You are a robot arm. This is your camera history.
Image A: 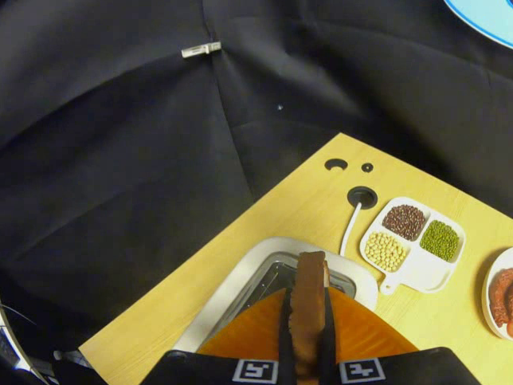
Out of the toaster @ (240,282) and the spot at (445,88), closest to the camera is the toaster @ (240,282).
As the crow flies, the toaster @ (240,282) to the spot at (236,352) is 12 centimeters.
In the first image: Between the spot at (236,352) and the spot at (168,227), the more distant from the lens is the spot at (168,227).
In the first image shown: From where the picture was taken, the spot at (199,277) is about 37 centimeters away.
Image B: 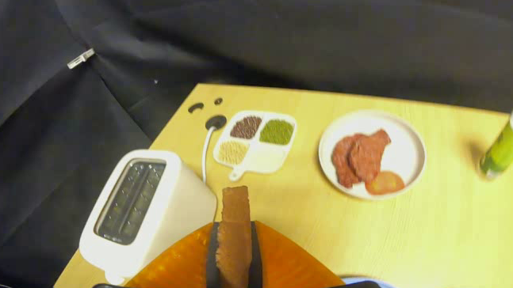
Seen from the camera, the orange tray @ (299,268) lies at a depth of 10 centimeters.
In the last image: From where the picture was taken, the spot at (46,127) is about 62 centimeters away.
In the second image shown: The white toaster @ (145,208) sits 30 centimeters from the camera.
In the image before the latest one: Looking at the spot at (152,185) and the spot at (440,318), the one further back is the spot at (152,185).
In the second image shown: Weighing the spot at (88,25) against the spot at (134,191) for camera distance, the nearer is the spot at (134,191).
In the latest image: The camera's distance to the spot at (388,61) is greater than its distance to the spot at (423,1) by 15 centimeters.
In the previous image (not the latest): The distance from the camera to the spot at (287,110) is 70 centimeters.
